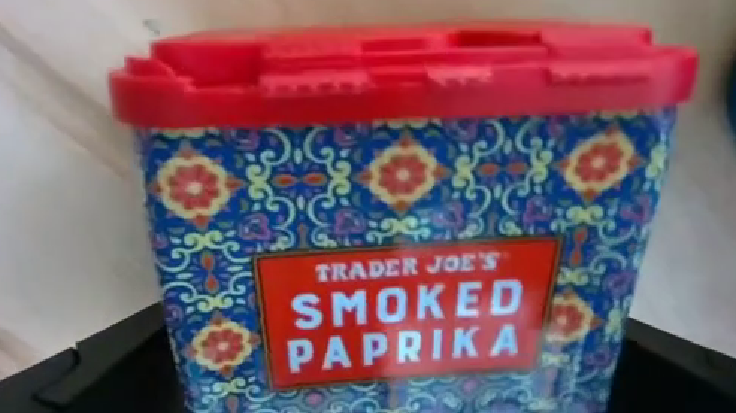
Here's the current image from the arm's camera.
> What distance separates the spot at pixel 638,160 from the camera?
5.8 cm.
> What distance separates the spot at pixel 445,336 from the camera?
6.4 cm.
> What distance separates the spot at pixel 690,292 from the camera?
12.5 cm.
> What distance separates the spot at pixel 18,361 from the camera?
10.5 cm.
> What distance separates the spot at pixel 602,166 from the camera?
5.7 cm.
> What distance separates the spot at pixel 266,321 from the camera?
6.0 cm.
